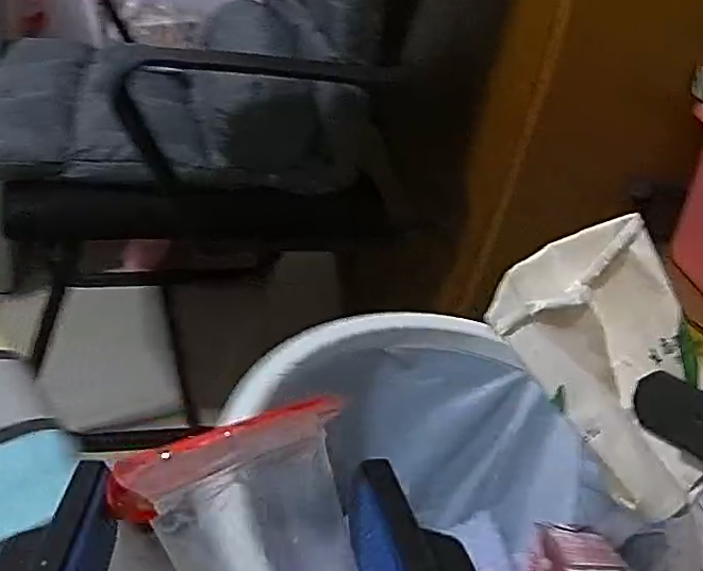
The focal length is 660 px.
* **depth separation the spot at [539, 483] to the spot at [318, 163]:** 0.29m
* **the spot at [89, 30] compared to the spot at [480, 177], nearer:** the spot at [480, 177]
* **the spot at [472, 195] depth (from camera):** 0.77m
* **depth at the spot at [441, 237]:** 0.83m
